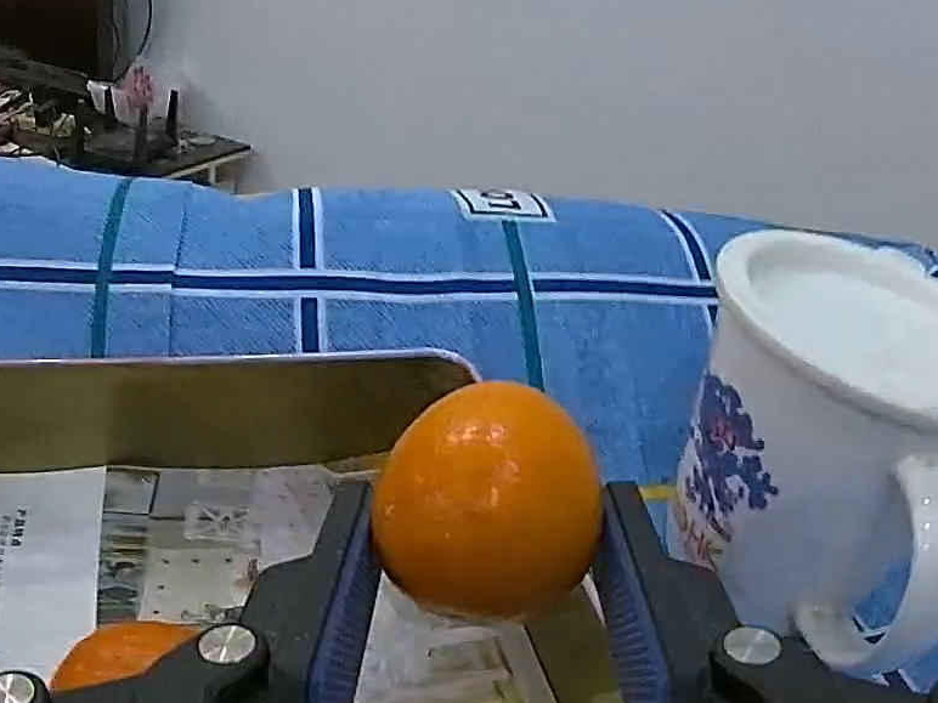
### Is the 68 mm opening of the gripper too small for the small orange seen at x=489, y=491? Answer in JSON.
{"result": false}

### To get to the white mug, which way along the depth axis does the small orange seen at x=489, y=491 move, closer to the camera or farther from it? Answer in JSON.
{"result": "farther"}

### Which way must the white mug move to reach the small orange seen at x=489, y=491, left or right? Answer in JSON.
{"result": "left"}

